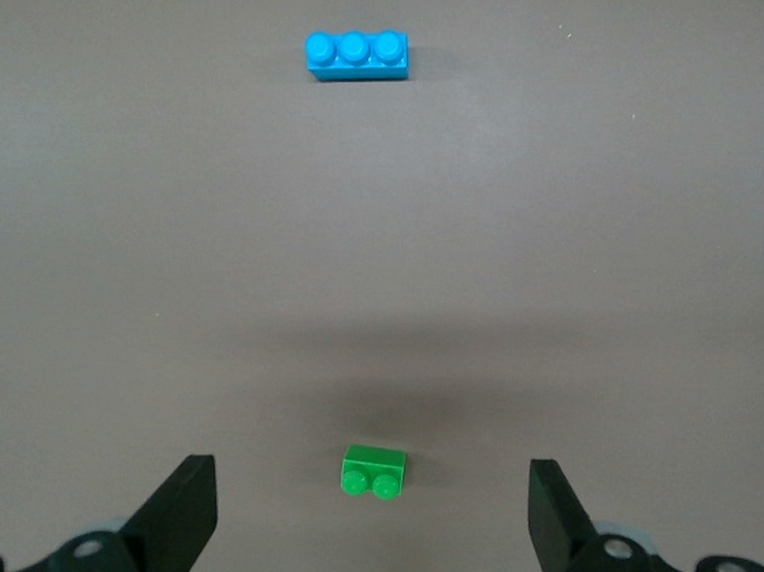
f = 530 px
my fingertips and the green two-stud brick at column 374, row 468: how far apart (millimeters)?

407 mm.

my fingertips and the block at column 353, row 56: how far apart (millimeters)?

408 mm.

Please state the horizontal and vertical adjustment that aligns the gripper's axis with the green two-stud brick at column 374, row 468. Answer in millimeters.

25 mm left and 176 mm down.

